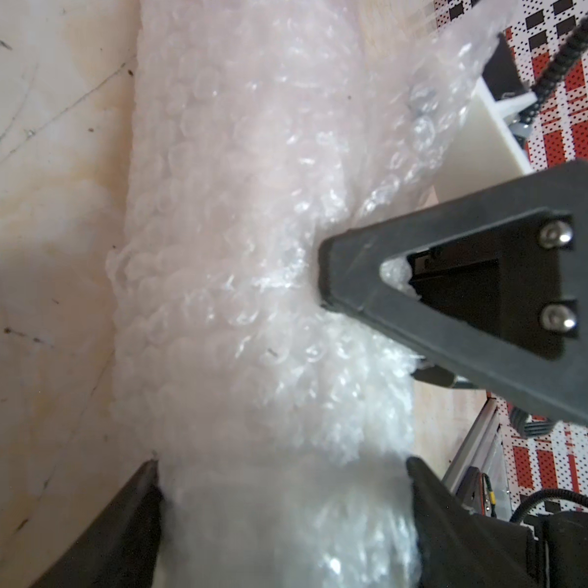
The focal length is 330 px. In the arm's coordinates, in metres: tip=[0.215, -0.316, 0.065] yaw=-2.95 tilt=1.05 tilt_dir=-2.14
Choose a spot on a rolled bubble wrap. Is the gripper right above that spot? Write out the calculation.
Rolled bubble wrap: at (236, 230)
Spot straight below the gripper: (278, 477)
Error right in the image ~ -0.026 m
Error up in the image ~ 0.061 m
Image right, in the arm's axes = (cos(yaw), sin(yaw)) = (cos(-2.95), sin(-2.95)) = (-0.982, -0.190)
Image up, in the arm's axes = (-sin(yaw), cos(yaw)) = (0.190, -0.982)
Move = error right * image right + error up * image up = -0.026 * (-0.982, -0.190) + 0.061 * (0.190, -0.982) = (0.037, -0.055) m
New position = tip + move = (0.215, -0.316) + (0.037, -0.055) = (0.252, -0.371) m
Length of the move = sqrt(0.037**2 + (-0.055)**2) = 0.066 m
Lined up (within 0.02 m)? 0.066 >= 0.02, so no
